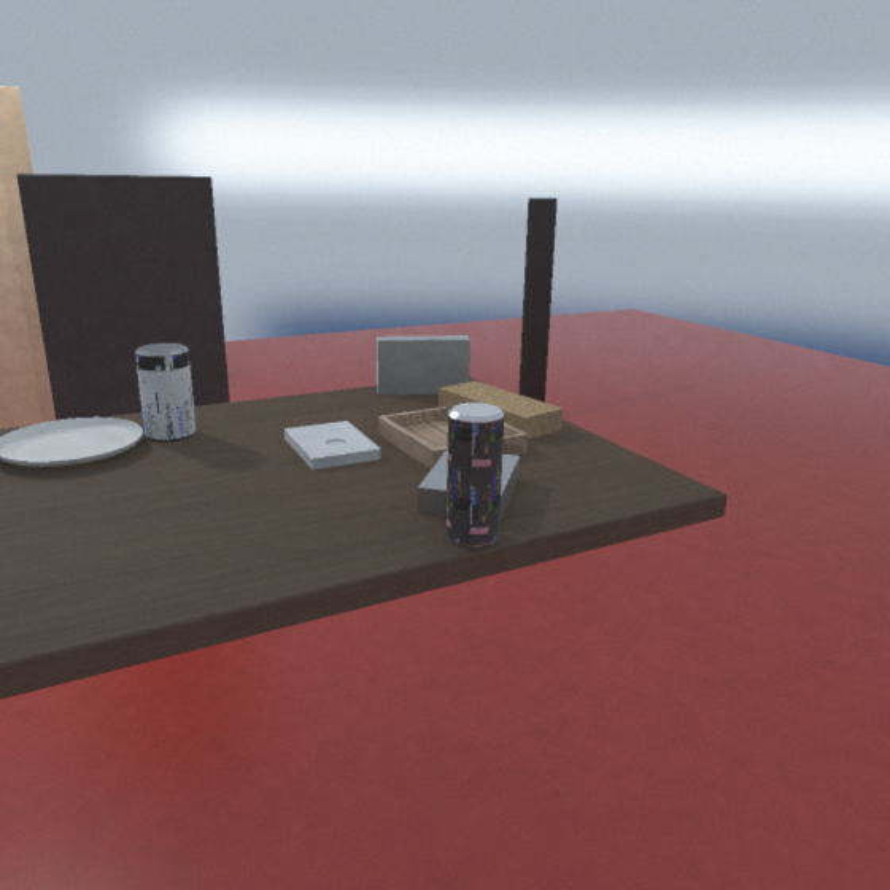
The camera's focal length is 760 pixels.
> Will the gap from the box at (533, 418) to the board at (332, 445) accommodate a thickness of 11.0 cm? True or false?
true
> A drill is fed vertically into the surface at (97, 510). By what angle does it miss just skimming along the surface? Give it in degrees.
90°
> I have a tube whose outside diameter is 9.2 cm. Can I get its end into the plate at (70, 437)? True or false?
true
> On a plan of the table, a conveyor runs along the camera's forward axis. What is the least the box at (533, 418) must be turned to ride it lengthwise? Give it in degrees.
39°
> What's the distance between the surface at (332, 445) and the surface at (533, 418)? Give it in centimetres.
27.7 cm
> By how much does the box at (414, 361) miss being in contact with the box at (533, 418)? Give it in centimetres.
4.5 cm
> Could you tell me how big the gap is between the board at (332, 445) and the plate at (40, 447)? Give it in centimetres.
18.2 cm
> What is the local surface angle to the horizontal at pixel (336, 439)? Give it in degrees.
0°
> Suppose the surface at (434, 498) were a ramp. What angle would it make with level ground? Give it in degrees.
89°
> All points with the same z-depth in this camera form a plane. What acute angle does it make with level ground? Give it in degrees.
71°
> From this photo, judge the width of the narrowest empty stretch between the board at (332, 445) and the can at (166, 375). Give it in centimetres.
12.5 cm
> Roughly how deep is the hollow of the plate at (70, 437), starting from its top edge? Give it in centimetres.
1.4 cm
